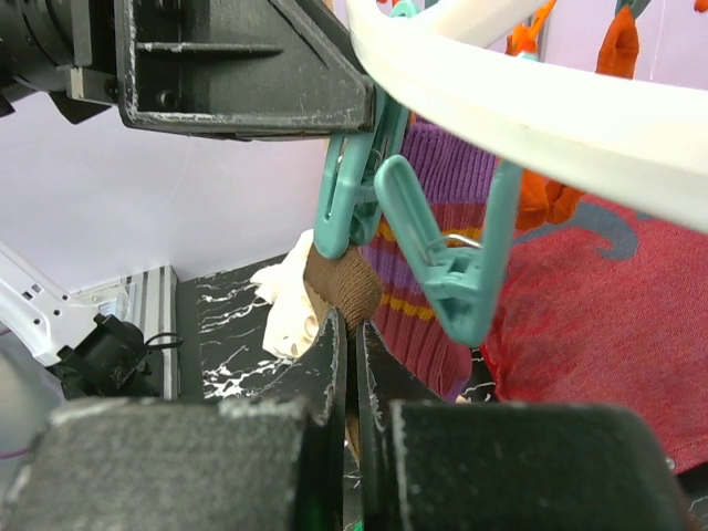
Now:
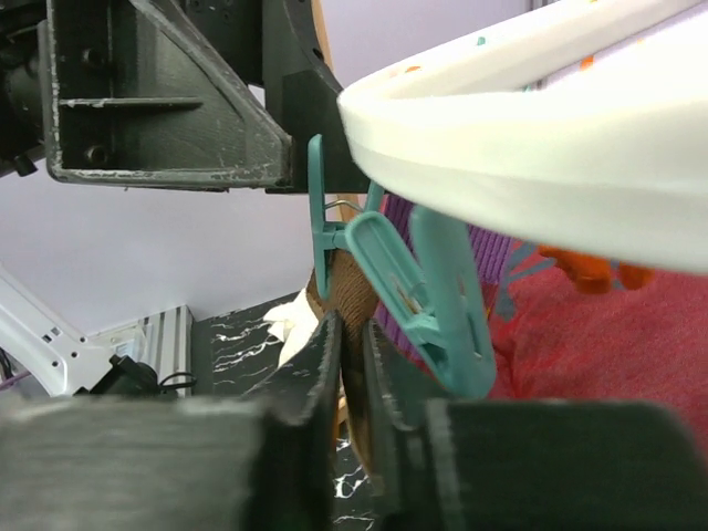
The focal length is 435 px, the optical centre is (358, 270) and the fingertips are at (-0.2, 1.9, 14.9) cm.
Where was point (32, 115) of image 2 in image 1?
[12, 48]
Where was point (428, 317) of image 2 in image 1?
[456, 274]
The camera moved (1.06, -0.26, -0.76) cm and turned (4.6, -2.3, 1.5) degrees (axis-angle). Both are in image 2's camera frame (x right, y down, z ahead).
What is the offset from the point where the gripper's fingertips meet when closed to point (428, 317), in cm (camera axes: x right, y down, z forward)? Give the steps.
Match in image 1: (456, 274)
Lens distortion: small
Corrected for the turn = (456, 274) rotated by (-4.6, 2.3, -1.5) degrees = (475, 306)
Shift in x = 475 - 428 = 47 px
Pixels from centre = 475 - 358 = 117 px
Depth = (focal length * move right - pixels from centre * move ahead) / shift = (435 * 1.06 - 117 * (-0.76)) / 47 = (461.1 - (-88.92)) / 47 = 550.02 / 47 = 11.7 cm
Right of the camera = (x - centre x) * depth / focal length = (428 - 358) * 11.7 / 435 = 1.9 cm
Down from the camera = (y - centre y) * depth / focal length = (317 - 270) * 11.7 / 435 = 1.3 cm
Offset = (right, down, depth) - fingertips = (1.9, 1.3, 11.7) - (-0.2, 1.9, 14.9) = (2.1, -0.6, -3.2) cm
Would closing now pinch that exact spot? no
